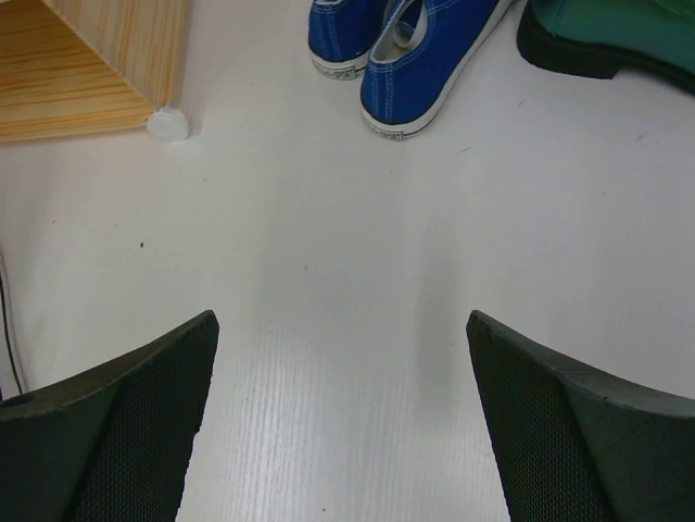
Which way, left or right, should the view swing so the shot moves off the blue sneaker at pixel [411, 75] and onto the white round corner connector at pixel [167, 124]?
left
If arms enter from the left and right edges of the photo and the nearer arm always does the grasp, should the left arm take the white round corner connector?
yes
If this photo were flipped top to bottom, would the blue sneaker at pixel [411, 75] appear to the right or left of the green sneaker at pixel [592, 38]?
left
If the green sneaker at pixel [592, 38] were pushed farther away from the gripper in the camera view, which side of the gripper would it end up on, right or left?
right
